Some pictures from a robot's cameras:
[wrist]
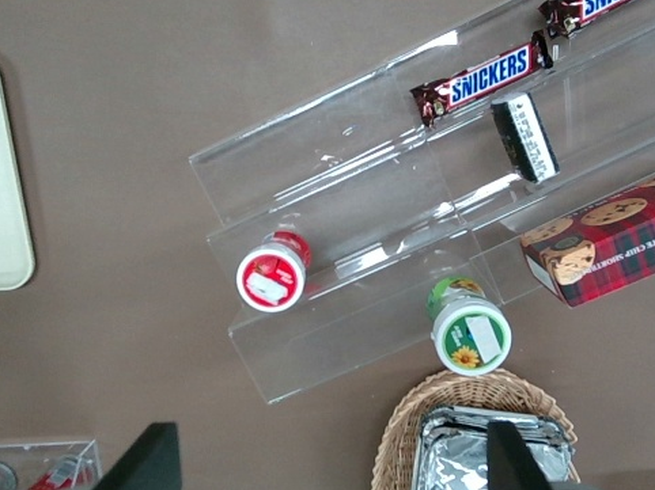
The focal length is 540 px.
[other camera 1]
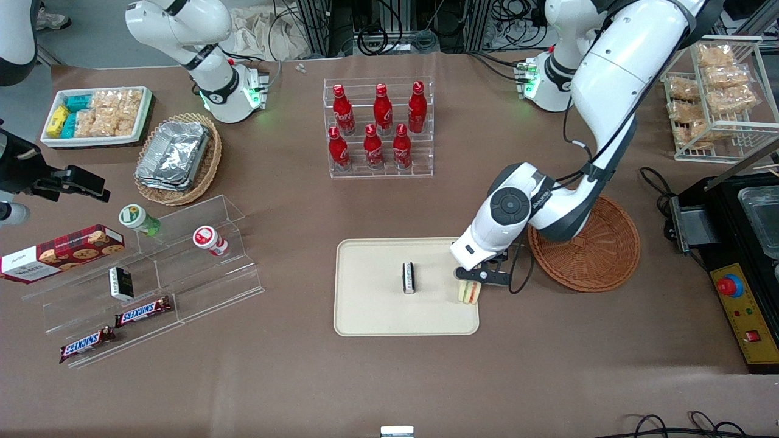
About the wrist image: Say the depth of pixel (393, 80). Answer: That's 21.3 in.
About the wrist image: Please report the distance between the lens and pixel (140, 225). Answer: 23.8 in from the camera.
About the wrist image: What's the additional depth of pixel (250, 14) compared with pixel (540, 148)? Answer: Approximately 5.3 in.
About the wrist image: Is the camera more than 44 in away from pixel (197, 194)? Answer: no
